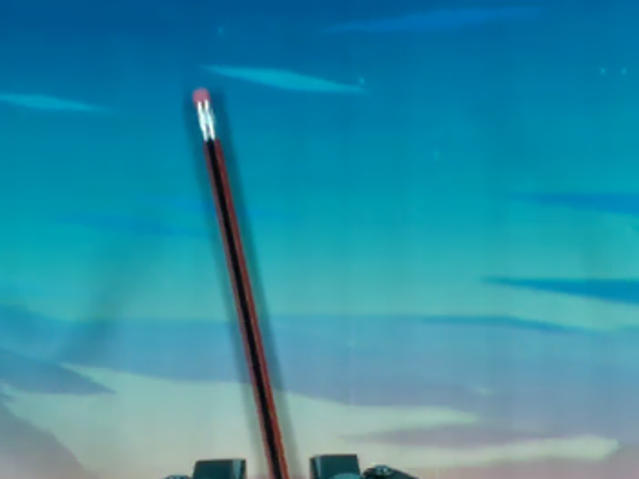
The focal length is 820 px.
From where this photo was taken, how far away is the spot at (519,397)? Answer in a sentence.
The spot at (519,397) appears at a camera distance of 33.2 cm.

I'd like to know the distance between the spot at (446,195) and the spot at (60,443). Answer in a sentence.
The real-world distance between the spot at (446,195) and the spot at (60,443) is approximately 18.6 cm.

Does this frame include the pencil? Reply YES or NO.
YES

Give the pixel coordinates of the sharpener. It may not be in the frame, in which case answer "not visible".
not visible

